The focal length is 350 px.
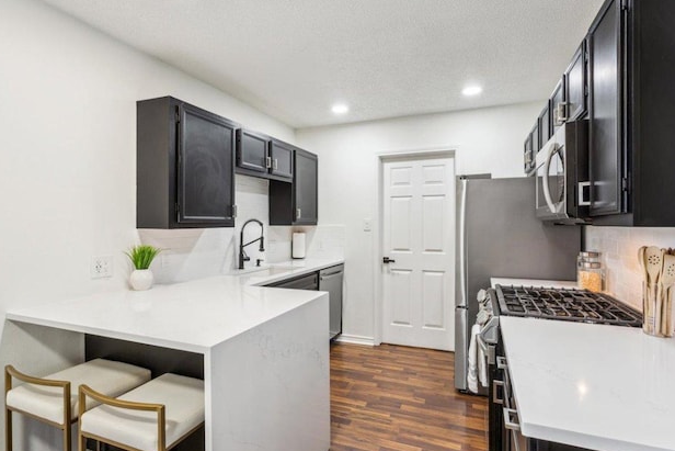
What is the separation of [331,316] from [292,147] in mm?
1814

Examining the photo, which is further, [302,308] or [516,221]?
[516,221]

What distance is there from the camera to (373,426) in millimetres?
2295

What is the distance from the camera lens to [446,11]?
1913 mm

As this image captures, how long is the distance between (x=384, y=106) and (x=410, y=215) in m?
1.19

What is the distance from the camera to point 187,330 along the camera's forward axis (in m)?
1.36

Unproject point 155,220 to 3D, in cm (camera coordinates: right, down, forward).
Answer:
(-115, -3, 220)

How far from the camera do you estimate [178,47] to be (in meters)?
2.29

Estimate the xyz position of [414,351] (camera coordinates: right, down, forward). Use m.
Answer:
(0.82, 1.34, 3.70)

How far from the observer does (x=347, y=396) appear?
269 centimetres

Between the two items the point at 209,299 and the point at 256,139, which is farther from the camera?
the point at 256,139

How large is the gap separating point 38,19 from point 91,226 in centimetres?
109

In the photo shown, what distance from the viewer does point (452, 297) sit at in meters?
3.70

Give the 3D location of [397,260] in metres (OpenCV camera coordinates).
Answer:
(0.68, 0.40, 3.94)

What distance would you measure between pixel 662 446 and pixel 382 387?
236 centimetres

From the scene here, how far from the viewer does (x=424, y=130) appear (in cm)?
371

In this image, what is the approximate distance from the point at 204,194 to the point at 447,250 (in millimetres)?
2511

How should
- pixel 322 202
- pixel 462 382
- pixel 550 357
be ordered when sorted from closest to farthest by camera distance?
pixel 550 357 < pixel 462 382 < pixel 322 202

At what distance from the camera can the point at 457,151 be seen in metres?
3.57

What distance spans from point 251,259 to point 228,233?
41 centimetres

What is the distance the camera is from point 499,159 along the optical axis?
3.44 m

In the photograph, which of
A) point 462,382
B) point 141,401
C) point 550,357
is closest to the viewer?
point 550,357
